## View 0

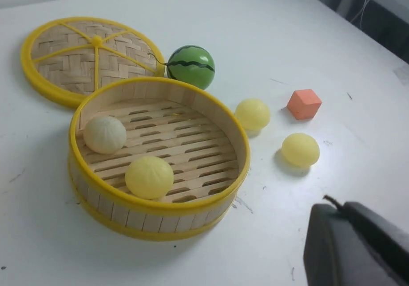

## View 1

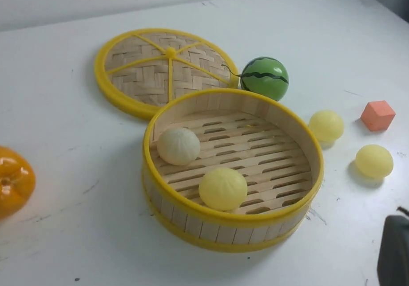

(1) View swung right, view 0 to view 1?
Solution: No.
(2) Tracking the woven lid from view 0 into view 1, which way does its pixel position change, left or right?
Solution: Right.
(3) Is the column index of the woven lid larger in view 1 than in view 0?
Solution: Yes.
